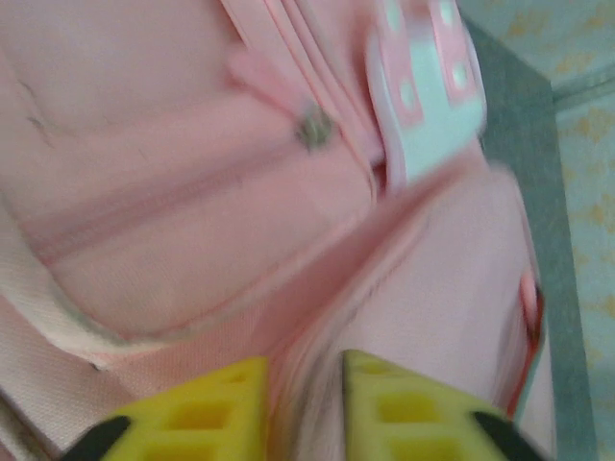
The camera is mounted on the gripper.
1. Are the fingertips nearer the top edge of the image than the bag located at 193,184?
No
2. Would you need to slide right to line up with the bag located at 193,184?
No
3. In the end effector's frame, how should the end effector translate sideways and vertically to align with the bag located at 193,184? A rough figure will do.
4 cm to the left, then 3 cm up
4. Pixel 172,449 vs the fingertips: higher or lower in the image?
Lower
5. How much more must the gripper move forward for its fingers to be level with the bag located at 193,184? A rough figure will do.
Around 4 cm
